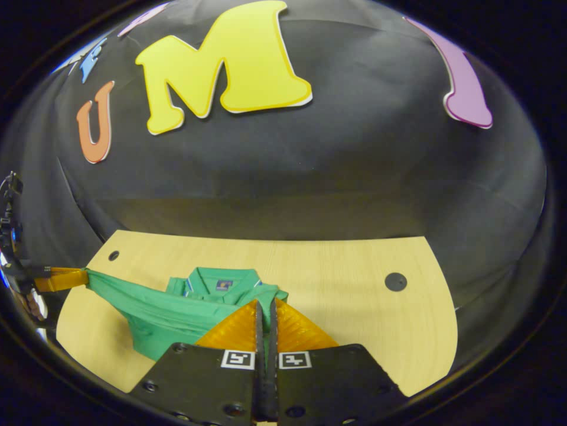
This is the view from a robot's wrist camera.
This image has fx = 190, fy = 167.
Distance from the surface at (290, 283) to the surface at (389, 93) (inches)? 17.1 in.
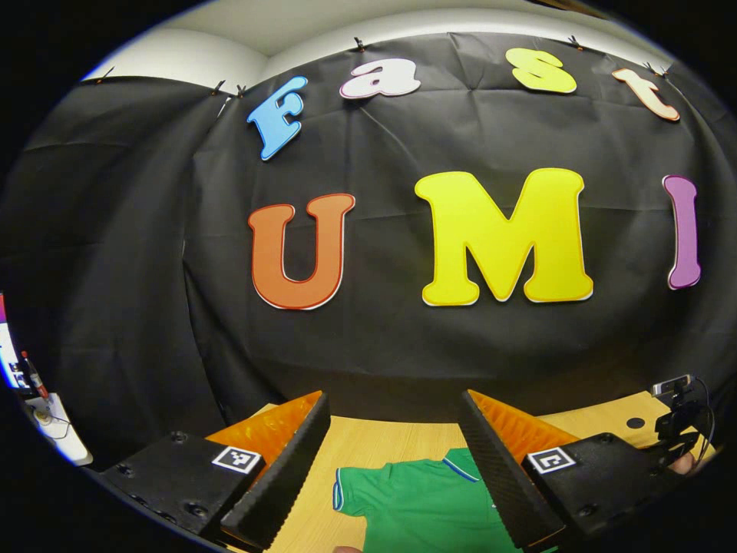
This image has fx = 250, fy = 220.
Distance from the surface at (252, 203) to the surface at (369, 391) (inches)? 24.0 in.
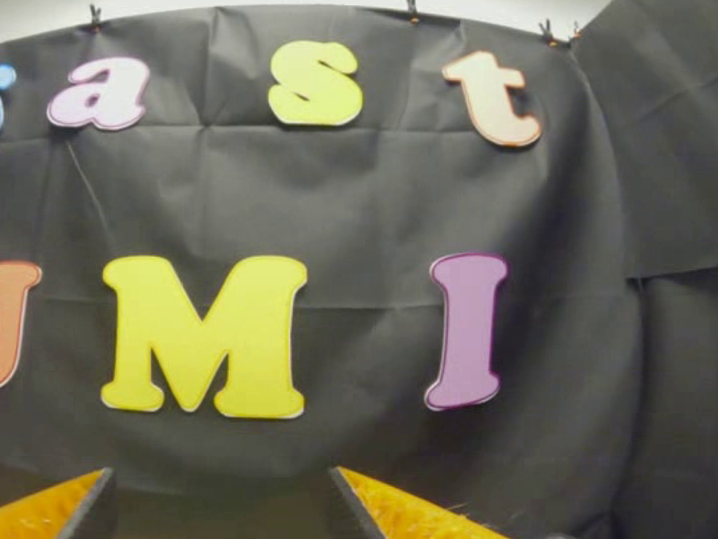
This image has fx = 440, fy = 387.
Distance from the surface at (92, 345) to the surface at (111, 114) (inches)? 15.4 in.
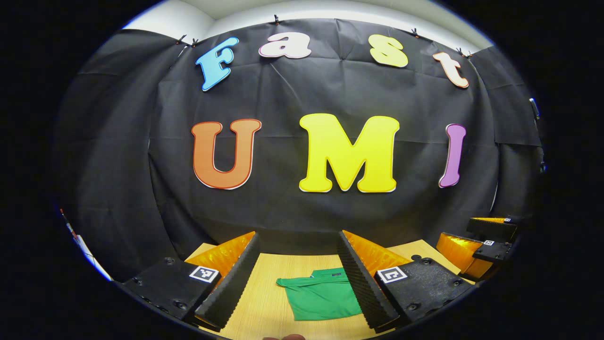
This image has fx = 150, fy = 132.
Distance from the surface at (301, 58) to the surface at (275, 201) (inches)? 19.0 in.
